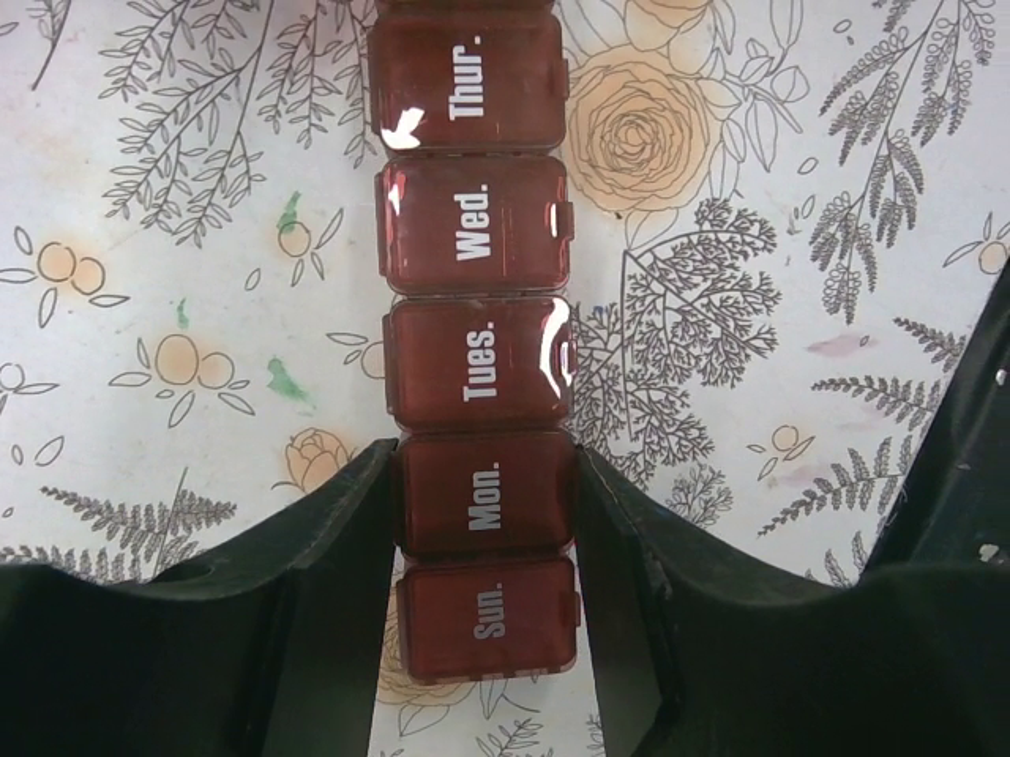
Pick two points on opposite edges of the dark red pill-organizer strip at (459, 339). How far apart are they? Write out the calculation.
True size ≈ 3.8 cm
Edges: (385, 342), (571, 335)
Size in pixels = √((571 − 385)² + (342 − 335)²) = 186 px
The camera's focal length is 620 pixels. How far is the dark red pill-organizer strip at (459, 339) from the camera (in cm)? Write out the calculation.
Distance from the camera = focal length × true size ÷ size in pixels = 620 × 3.8 ÷ 186 = 12.7 cm
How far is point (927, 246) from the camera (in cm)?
16.2
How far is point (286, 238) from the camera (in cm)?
15.3
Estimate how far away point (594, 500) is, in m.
0.115
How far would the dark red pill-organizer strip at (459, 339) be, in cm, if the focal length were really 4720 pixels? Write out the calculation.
Distance from the camera = focal length × true size ÷ size in pixels = 4720 × 3.8 ÷ 186 = 96.4 cm
